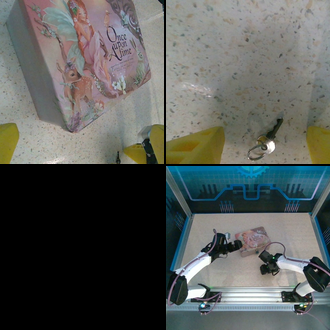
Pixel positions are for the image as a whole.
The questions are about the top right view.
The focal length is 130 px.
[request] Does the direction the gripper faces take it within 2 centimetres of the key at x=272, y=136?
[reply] Yes.
